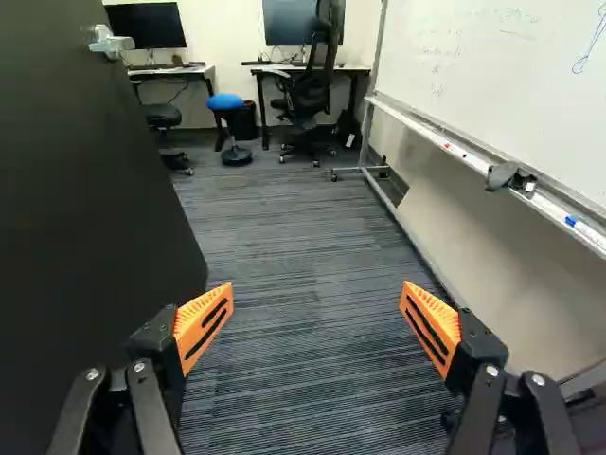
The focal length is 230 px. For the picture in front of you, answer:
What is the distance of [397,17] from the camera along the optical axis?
4.246ft

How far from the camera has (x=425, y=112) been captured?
3.698 feet

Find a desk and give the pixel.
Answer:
(272,67)

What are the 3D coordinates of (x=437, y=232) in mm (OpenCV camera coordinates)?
(708, -25, 1263)

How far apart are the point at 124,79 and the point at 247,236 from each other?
99.6cm

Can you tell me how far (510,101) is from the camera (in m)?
0.70

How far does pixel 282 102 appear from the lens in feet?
7.20

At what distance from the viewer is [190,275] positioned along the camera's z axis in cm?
103.3

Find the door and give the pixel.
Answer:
[80, 218]

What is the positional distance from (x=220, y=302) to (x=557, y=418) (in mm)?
187

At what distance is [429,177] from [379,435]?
4.167ft

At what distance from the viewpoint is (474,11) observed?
2.548ft

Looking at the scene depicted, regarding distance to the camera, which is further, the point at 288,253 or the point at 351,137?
the point at 351,137

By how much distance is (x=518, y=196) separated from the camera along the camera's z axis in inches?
25.92

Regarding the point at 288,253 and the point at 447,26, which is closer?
the point at 447,26

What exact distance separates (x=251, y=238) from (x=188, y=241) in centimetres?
49.4

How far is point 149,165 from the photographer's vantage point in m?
0.74

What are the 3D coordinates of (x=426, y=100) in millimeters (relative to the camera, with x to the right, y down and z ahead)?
(568, -678, 1108)

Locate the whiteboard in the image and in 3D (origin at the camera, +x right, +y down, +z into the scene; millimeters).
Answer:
(501, 65), at (617, -557, 713)

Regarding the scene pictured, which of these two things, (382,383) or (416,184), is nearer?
(382,383)
